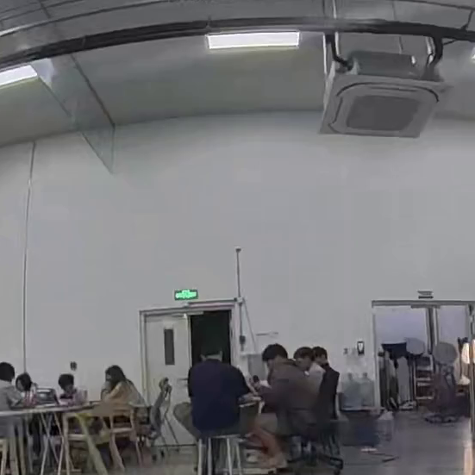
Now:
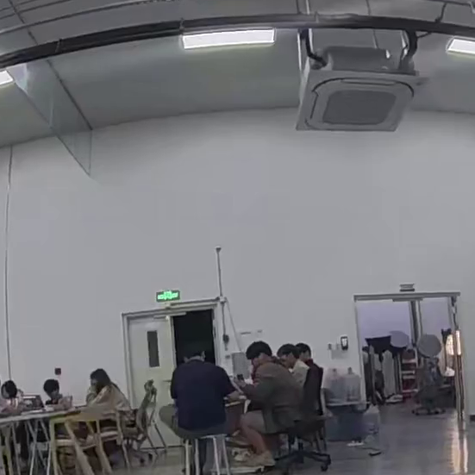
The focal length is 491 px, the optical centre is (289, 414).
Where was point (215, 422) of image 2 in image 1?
[229, 423]
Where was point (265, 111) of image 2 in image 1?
[289, 113]
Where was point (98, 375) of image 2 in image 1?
[113, 371]
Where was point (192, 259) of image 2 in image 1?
[211, 259]
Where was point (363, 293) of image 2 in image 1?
[380, 299]
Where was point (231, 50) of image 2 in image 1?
[256, 51]
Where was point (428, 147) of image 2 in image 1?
[450, 155]
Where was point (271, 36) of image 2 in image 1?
[297, 39]
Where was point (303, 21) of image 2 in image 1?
[329, 25]
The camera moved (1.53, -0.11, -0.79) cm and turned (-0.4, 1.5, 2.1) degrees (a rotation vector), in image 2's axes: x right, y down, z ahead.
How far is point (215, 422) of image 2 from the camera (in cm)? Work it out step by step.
Same point in image 1: (229, 423)
Lens distortion: small
Corrected for the turn = (229, 423) rotated by (0.4, -1.5, -2.1) degrees = (216, 422)
Shift in x = 216 − 215 = 1 px, too small to triangulate
Estimated depth ≈ 410.7 cm
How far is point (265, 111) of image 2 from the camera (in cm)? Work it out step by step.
Same point in image 1: (289, 113)
Lens distortion: too large to triangulate
Estimated depth ≈ 704.0 cm
